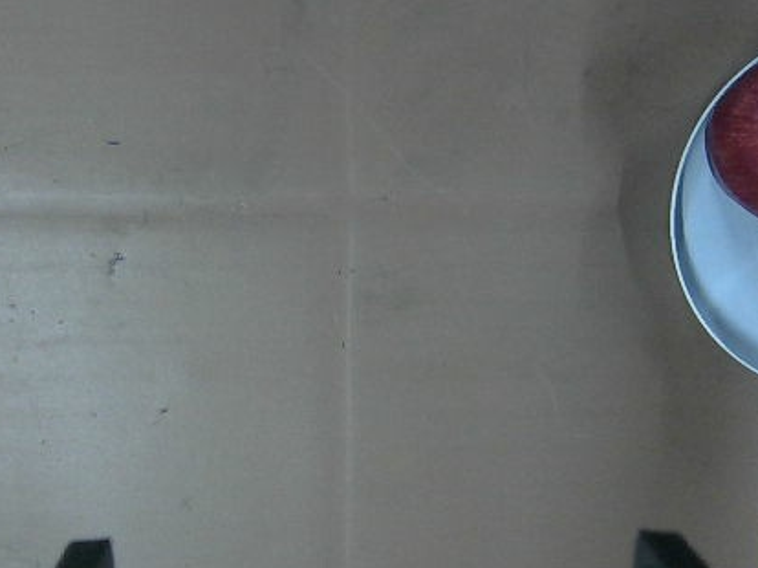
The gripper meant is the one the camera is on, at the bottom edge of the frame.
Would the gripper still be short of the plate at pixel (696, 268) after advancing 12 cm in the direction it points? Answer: Yep.
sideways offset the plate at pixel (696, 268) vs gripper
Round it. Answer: Right: 18 cm.
